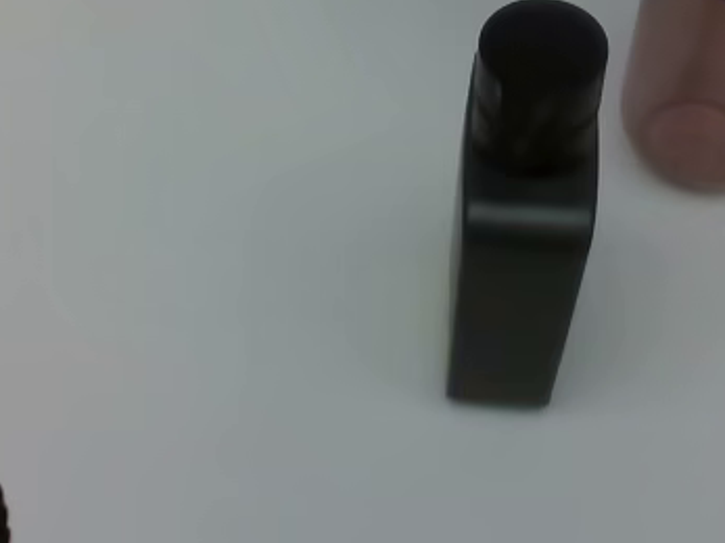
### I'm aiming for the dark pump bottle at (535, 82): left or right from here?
right

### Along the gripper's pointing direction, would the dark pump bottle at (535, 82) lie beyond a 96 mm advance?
yes

